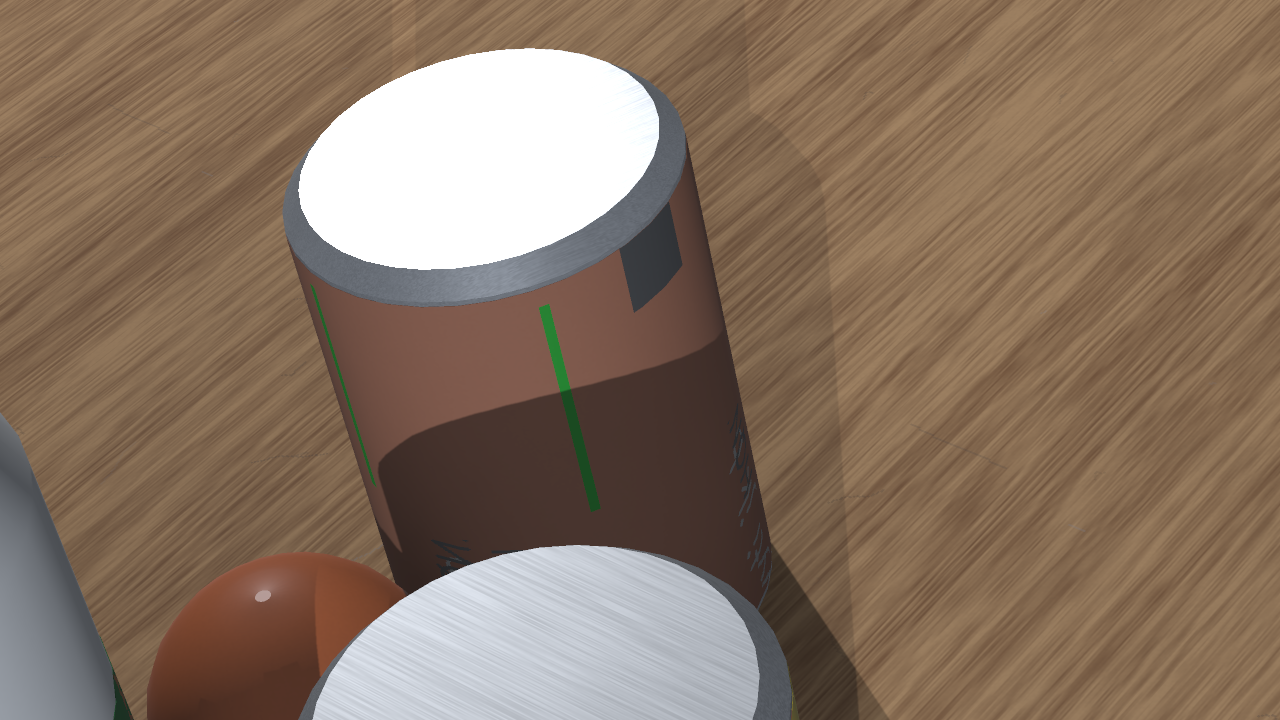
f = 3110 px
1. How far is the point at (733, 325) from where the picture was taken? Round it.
68 centimetres
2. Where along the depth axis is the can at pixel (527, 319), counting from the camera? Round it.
53 centimetres
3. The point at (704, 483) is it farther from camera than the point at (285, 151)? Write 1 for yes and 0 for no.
0
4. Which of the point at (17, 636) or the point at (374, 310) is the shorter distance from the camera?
the point at (17, 636)
